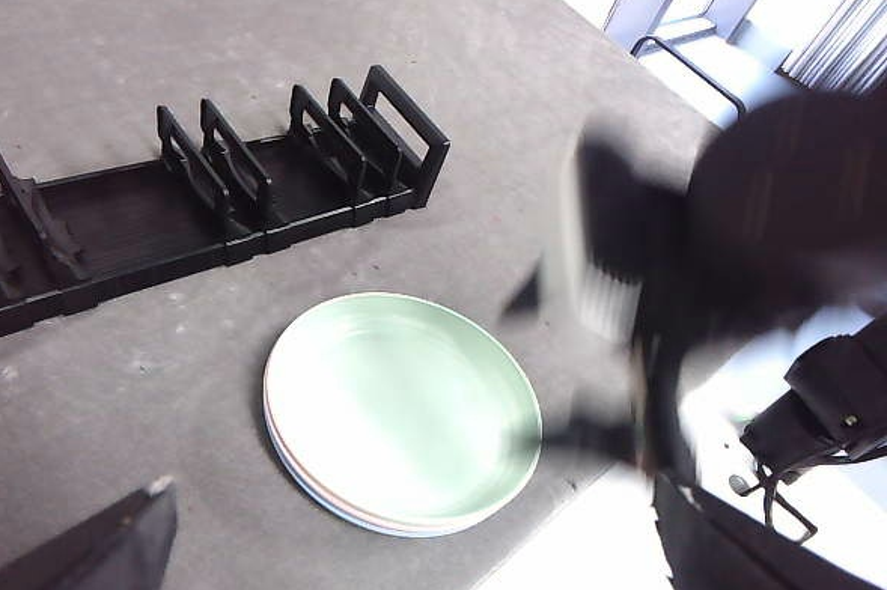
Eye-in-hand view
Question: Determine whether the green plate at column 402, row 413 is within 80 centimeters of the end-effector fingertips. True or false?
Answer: True.

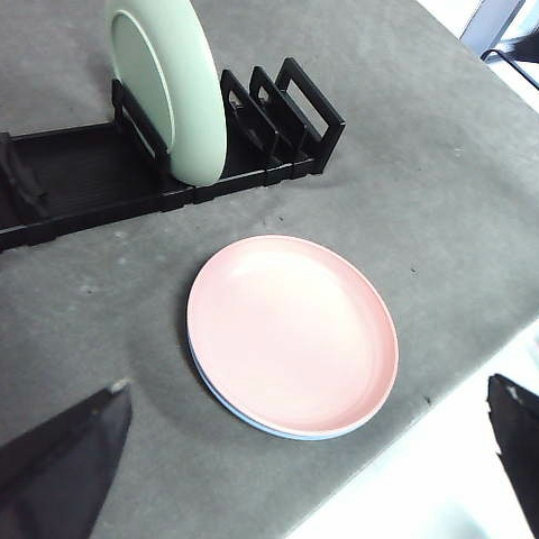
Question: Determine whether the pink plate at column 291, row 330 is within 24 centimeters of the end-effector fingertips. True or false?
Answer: False.

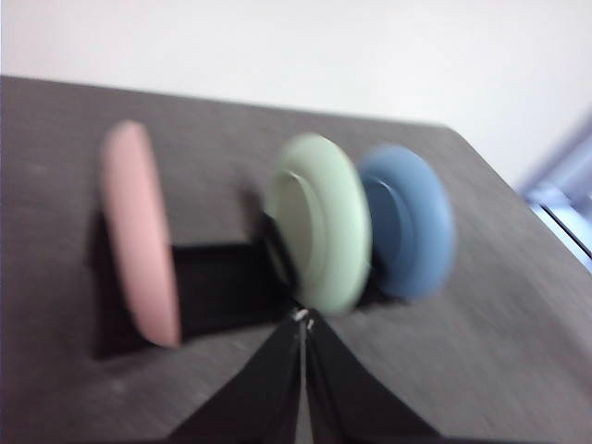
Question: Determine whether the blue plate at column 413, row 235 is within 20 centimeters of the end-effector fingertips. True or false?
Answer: False.

